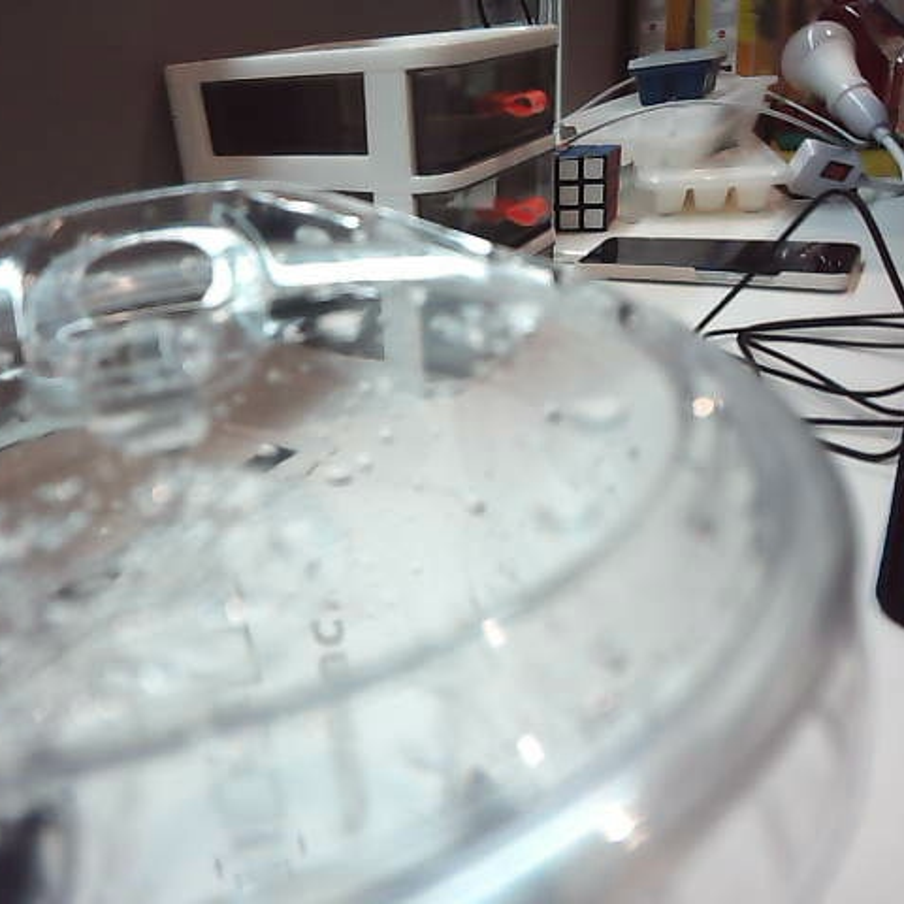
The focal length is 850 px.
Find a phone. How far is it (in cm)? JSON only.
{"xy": [799, 264], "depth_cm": 52.0}
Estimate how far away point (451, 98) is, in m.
0.374
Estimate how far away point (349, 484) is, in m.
0.351
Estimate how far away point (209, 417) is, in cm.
41.6
